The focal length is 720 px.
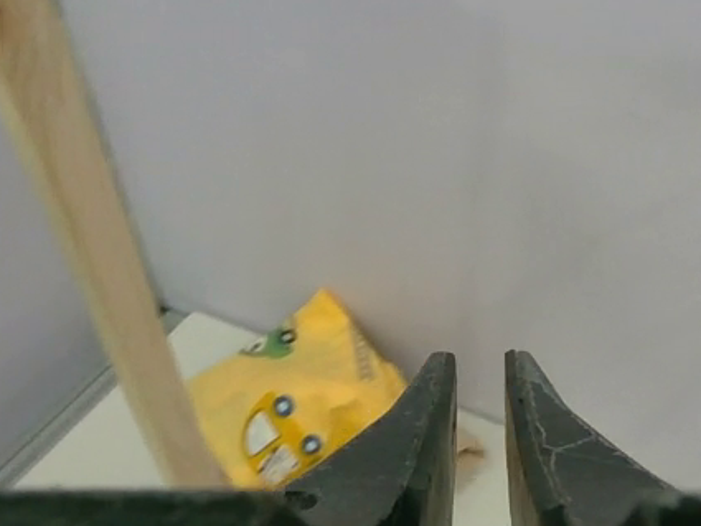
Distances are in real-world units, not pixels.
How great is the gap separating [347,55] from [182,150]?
0.761ft

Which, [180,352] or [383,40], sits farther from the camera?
[180,352]

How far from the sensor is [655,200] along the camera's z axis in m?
0.476

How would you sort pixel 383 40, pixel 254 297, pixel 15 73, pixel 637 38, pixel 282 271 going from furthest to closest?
pixel 254 297 → pixel 282 271 → pixel 383 40 → pixel 637 38 → pixel 15 73

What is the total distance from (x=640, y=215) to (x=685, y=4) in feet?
0.500

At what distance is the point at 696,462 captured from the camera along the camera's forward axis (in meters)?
0.605

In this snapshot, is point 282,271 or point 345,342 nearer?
point 345,342

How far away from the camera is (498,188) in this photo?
1.780 feet

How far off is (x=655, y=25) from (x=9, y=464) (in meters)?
0.707

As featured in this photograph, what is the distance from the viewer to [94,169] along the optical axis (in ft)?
0.897

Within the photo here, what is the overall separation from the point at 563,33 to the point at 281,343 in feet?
1.368

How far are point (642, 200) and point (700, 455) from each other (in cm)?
27.3

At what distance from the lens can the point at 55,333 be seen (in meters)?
0.817

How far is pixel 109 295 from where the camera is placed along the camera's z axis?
0.982 ft

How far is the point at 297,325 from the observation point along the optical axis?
2.423ft

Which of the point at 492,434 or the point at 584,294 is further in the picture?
the point at 492,434

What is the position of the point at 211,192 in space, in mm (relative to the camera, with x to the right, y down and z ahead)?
(-129, -68, 727)

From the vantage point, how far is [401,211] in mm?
612

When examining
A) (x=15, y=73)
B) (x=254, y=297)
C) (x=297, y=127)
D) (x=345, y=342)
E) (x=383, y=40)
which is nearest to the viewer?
(x=15, y=73)

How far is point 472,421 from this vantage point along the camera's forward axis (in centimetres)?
71.4

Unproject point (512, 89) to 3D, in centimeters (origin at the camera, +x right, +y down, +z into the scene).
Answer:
(11.3, -12.1, 48.8)

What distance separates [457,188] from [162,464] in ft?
1.004

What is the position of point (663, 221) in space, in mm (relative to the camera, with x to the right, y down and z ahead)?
(224, -30, 481)
